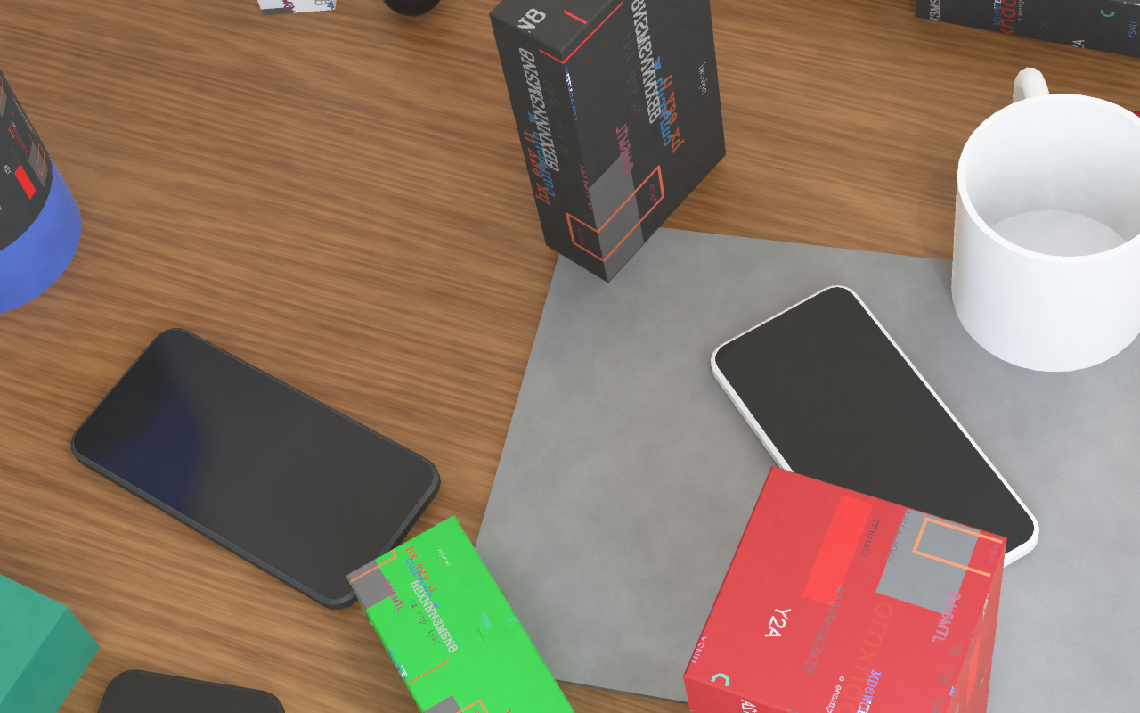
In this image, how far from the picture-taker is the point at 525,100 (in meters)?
0.805

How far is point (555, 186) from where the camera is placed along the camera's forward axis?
2.780 ft

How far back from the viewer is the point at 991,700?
0.757m

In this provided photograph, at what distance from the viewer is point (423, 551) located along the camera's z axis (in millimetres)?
782

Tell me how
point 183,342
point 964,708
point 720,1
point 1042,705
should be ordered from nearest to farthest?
point 964,708 < point 1042,705 < point 183,342 < point 720,1

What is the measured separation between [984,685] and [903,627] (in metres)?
0.099

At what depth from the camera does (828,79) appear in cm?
93.5

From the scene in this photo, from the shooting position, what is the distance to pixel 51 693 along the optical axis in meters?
0.803

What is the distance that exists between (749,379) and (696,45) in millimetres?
145

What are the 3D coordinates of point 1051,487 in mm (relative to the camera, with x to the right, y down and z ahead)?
(198, 54, 802)

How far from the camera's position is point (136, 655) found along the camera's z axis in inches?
32.28

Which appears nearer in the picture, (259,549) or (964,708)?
(964,708)

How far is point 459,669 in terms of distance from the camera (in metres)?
0.752

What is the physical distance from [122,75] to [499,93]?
7.82 inches

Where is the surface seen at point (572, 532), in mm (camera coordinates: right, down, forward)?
(1, 74, 820)

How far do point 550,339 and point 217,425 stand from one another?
6.01 inches

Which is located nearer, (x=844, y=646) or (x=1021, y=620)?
(x=844, y=646)
